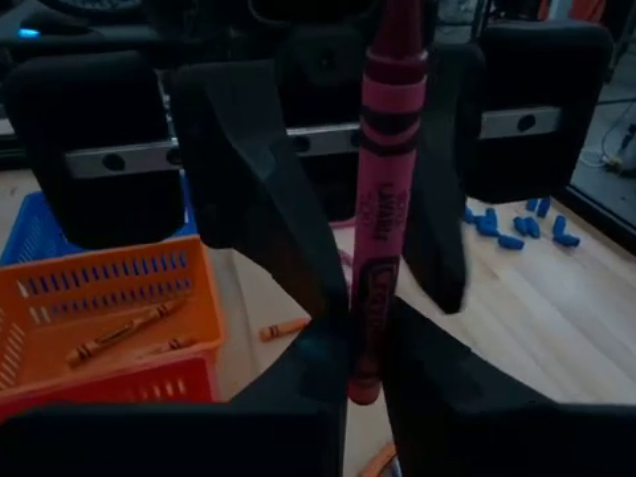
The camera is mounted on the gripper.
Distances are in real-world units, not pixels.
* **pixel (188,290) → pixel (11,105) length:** 24.5 cm.
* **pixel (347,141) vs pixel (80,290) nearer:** Pixel (347,141).
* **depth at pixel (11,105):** 12.1 cm.
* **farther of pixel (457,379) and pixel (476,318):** Pixel (476,318).
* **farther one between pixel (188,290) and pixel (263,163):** Pixel (188,290).
